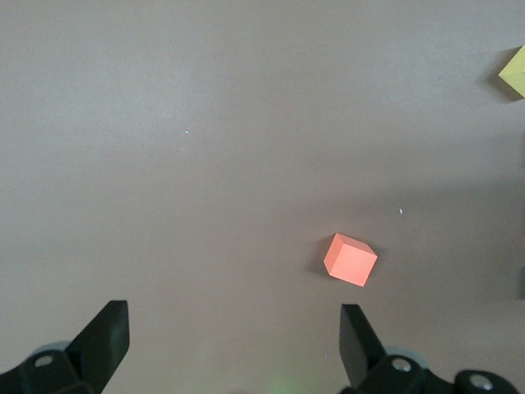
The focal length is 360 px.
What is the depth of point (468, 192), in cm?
63.7
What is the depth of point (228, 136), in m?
0.62
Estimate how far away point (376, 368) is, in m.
0.10
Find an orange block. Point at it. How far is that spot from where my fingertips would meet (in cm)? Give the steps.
Where the fingertips would meet: pixel (234, 322), depth ≈ 16.4 cm
Orange block: pixel (350, 258), depth ≈ 59.5 cm
Ahead = object depth - fingertip depth = 59.5 - 16.4 = 43.1 cm
Right of the fingertips ≈ 16.5 cm
Down from the fingertips ≈ 5.8 cm
Straight-line distance = √(ahead² + right² + down²) = √(43.1² + 16.5² + 5.8²) = 46.5 cm
